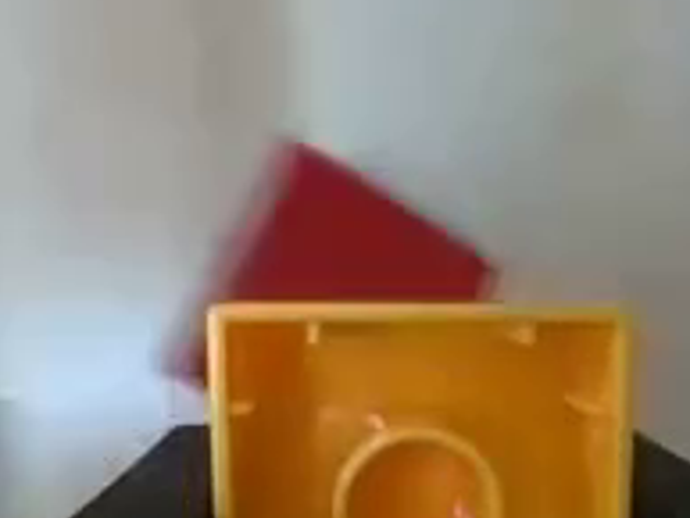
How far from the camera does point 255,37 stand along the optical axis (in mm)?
160

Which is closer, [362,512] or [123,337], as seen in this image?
[362,512]

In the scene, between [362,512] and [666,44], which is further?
[666,44]

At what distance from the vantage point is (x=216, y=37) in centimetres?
16.0

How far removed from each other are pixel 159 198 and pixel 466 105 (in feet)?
0.143

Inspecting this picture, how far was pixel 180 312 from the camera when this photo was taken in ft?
0.514

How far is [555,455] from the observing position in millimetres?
92

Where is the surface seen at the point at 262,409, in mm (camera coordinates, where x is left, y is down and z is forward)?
(7, 12, 91)

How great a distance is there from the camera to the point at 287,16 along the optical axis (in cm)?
16.0

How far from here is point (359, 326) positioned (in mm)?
91

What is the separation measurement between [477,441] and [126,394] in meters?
0.076

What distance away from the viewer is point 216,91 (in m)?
0.159

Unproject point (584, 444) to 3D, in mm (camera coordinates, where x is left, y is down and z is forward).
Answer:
(-19, 15, 92)

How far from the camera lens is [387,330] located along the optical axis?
92 millimetres

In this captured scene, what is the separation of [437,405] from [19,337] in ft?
0.274
